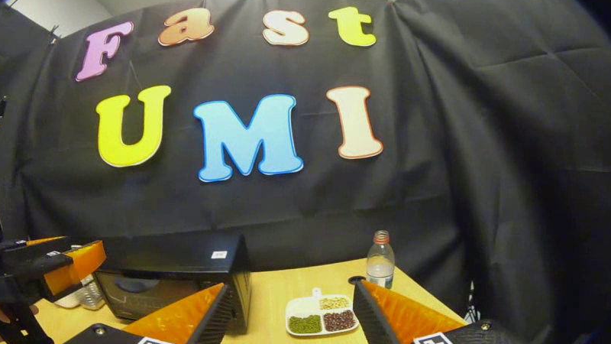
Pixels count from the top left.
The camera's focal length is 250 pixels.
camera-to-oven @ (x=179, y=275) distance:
14.0 in.
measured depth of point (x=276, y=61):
30.8 in.
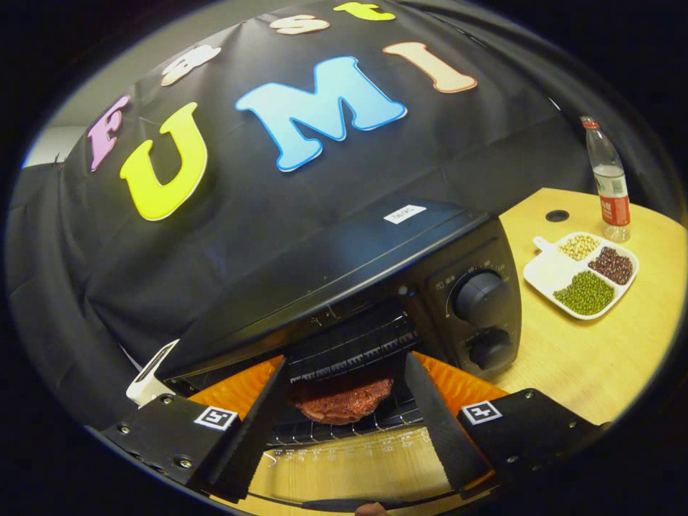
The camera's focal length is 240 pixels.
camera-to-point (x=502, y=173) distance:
17.2 in.
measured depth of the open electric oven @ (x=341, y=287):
4.9 in.
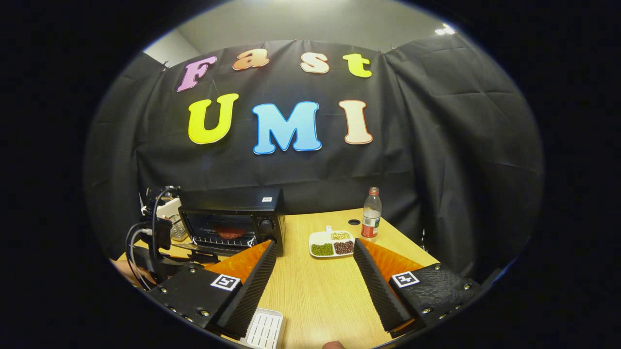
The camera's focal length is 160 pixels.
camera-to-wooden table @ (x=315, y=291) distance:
10.8 in.
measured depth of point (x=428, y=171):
26.8 in.
